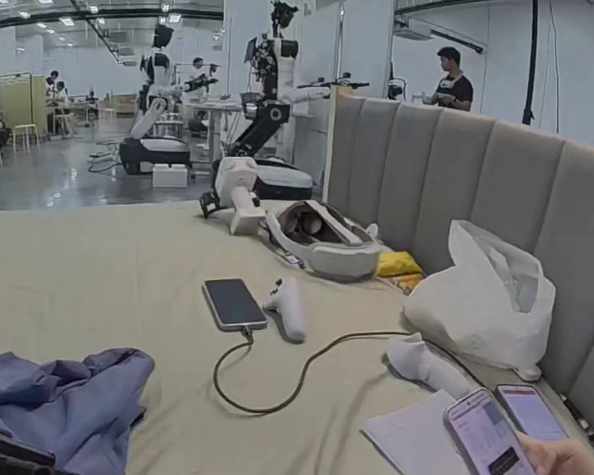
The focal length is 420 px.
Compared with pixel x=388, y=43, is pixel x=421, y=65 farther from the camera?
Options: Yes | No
Yes

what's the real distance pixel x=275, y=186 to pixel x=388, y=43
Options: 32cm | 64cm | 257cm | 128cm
128cm

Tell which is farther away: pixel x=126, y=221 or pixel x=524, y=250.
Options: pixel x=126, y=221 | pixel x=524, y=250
pixel x=126, y=221

